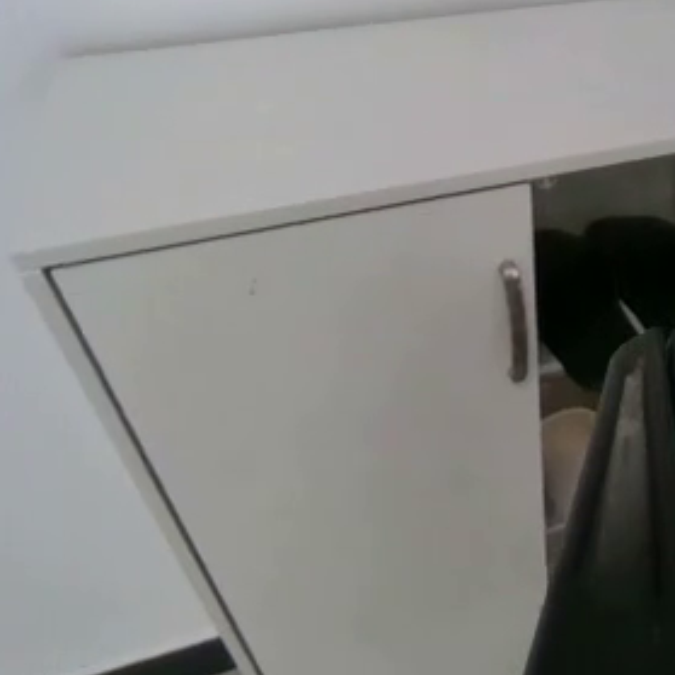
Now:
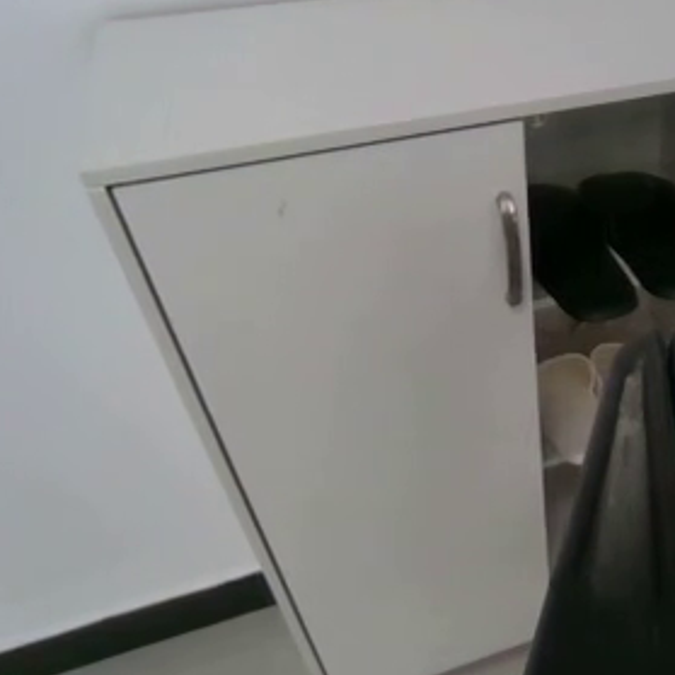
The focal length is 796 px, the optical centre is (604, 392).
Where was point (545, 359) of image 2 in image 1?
[549, 415]
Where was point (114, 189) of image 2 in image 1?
[53, 271]
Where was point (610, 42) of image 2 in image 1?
[628, 87]
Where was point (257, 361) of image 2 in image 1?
[226, 450]
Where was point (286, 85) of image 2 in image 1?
[261, 140]
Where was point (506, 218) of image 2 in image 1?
[510, 287]
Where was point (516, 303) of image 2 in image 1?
[521, 378]
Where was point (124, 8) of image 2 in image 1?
[87, 42]
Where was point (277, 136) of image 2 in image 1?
[246, 206]
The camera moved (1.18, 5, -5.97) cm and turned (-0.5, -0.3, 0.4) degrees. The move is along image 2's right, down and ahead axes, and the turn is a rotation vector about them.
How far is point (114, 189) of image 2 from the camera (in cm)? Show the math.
Same point in image 1: (53, 271)
Lens distortion: small
Without the rotation = (53, 271) rotated by (0.5, 0.3, -0.4) degrees = (58, 268)
Parallax in y = 268 - 189 = 79 px
Pixels from centre = 268 - 392 = -124 px
Depth = (focal length * move down - pixels from centre * move ahead) / parallax = (796 * 5 - (-124) * (-5.97)) / 79 = (3980 - 740.28) / 79 = 3239.72 / 79 = 41.0 cm
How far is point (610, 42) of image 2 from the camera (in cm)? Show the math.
Same point in image 1: (628, 87)
Lens distortion: small
Without the rotation = (628, 87) rotated by (0.5, 0.3, -0.4) degrees = (630, 79)
Parallax in y = 79 - 42 = 37 px
Pixels from centre = 79 - 392 = -313 px
Depth = (focal length * move down - pixels from centre * move ahead) / parallax = (796 * 5 - (-313) * (-5.97)) / 37 = (3980 - 1868.61) / 37 = 2111.39 / 37 = 57.1 cm
